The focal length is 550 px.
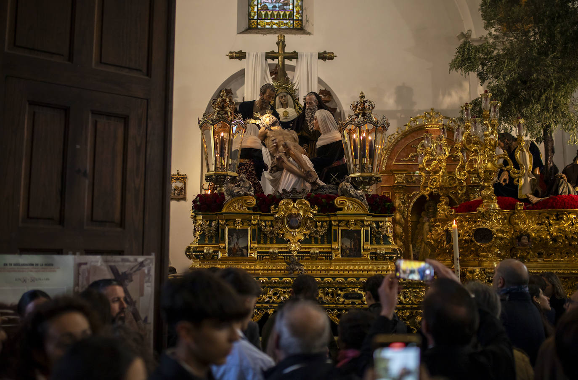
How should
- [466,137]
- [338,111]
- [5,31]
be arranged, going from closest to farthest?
[5,31]
[466,137]
[338,111]

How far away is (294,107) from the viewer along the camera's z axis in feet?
37.7

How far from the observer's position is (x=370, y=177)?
21.5 ft

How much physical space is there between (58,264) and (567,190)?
7694 millimetres

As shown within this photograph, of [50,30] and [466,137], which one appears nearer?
[50,30]

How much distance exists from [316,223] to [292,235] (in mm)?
303

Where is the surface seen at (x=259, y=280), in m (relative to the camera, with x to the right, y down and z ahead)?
(-0.32, 0.99, 6.01)

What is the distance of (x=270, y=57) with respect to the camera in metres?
13.0

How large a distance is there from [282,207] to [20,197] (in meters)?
3.66

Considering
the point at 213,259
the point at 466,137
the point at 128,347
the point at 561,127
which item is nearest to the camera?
the point at 128,347

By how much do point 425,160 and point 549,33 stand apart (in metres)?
4.18

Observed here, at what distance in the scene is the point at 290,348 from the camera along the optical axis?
77.6 inches

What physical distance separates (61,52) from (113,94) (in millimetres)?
356

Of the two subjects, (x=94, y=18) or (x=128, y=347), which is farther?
(x=94, y=18)

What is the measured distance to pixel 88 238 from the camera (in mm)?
3102

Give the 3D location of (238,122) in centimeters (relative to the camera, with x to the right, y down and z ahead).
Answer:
(-63, -85, 693)

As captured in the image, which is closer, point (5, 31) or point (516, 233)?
point (5, 31)

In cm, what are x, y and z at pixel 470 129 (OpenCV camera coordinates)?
(256, -85, 775)

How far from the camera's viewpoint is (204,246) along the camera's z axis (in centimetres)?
623

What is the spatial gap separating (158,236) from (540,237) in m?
5.52

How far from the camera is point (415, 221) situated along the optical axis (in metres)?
11.7

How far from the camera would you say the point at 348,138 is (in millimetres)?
6863

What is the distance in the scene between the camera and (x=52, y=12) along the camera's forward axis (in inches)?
123
